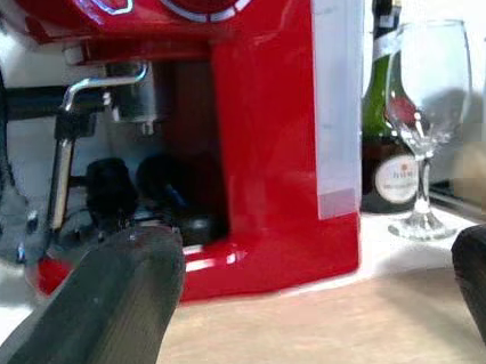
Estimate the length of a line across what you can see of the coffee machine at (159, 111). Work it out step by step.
Actual size ≈ 24.4 cm
Edges: (9, 111), (357, 111)
Size in pixels = 357 − 9 = 348 px
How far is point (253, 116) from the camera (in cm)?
30.1
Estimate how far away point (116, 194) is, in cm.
43.8
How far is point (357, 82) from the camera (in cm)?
33.6
